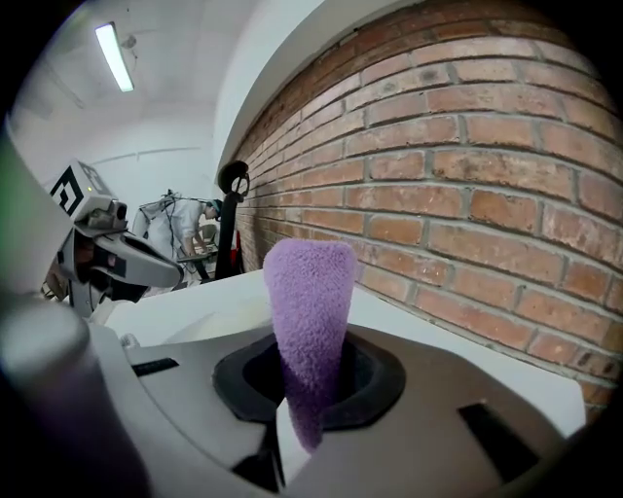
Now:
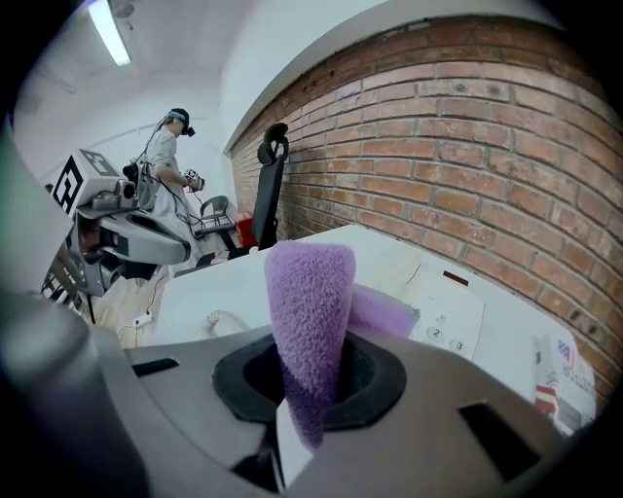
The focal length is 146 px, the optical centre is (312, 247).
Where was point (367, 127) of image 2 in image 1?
[305, 158]
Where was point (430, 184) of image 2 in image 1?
[363, 211]
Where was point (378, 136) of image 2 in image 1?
[313, 166]
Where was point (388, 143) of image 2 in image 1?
[321, 171]
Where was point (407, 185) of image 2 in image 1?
[340, 215]
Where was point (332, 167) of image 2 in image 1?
[282, 201]
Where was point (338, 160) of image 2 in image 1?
[286, 193]
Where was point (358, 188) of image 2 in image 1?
[302, 221]
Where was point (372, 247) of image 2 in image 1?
hidden
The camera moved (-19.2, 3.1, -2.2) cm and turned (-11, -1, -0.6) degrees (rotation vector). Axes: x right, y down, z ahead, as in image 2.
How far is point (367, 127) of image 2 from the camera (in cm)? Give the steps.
Match in image 1: (305, 158)
Lens distortion: too large to triangulate
Depth by eye ≈ 38.4 cm
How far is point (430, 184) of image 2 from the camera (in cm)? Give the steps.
Match in image 1: (363, 211)
Lens distortion: too large to triangulate
Depth by eye ≈ 30.5 cm
